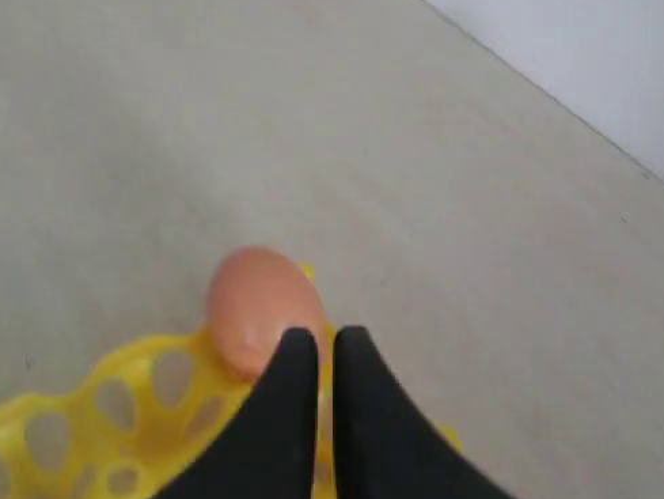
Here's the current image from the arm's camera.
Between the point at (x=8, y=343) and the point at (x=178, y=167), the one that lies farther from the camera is the point at (x=178, y=167).
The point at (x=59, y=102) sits 39.4 cm from the camera.
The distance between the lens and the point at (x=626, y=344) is 35.4 cm.
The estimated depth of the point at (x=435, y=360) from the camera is 32.8 cm.
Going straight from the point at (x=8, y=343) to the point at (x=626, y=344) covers 29.8 cm.
